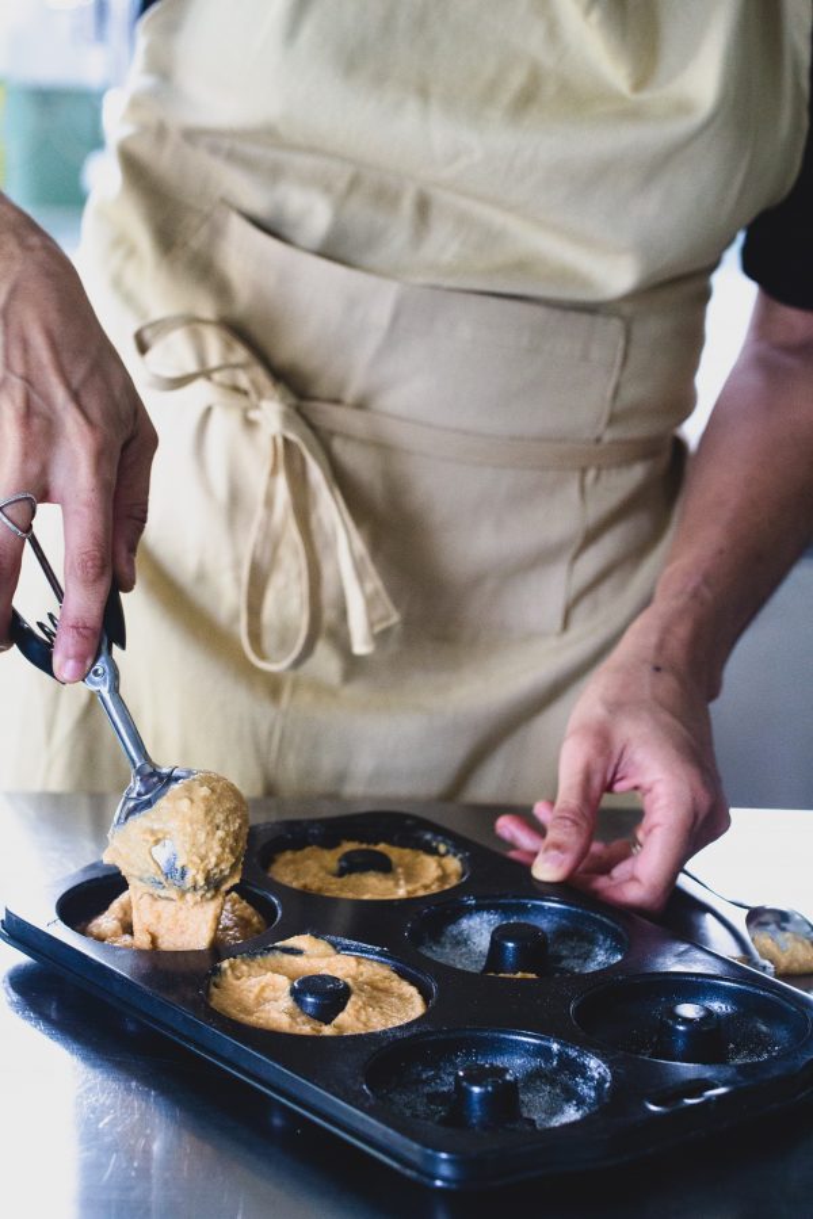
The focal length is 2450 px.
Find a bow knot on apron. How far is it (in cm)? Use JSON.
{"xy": [277, 496], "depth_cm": 112.7}
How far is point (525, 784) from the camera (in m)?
1.199
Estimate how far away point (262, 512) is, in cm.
112.5
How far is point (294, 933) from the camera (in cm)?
89.4
